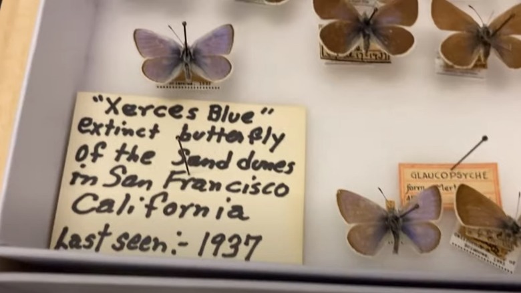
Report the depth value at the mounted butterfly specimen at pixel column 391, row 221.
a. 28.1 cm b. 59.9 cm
a
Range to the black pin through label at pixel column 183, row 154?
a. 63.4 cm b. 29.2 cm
b
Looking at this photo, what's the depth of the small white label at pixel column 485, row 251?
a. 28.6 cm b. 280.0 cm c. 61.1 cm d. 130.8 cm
a
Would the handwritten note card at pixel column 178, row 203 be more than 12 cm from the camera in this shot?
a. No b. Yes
b
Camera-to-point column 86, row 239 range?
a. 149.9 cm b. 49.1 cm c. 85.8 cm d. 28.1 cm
d
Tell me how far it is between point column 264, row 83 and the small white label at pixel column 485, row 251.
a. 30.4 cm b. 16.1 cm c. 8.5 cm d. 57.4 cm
c
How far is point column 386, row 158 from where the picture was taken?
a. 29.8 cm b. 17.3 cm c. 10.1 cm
a
